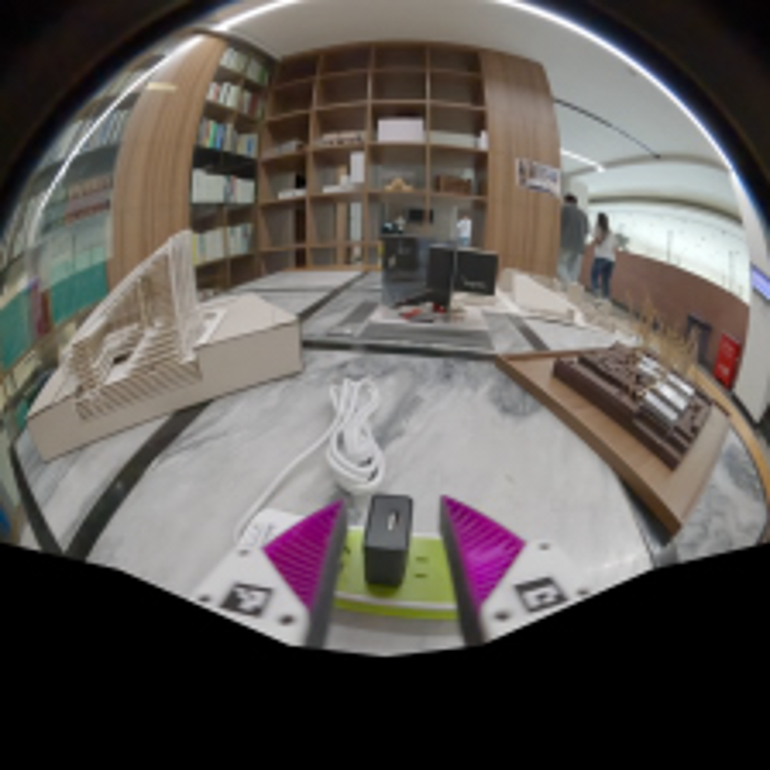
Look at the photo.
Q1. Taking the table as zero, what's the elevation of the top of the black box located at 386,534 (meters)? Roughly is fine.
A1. 0.08

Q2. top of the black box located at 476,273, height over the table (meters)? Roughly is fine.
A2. 0.19

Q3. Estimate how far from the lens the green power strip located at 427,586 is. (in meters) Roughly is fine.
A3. 0.16

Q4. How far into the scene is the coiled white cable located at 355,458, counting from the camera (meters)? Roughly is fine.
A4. 0.26

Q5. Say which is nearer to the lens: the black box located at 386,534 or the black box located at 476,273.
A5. black box located at 386,534

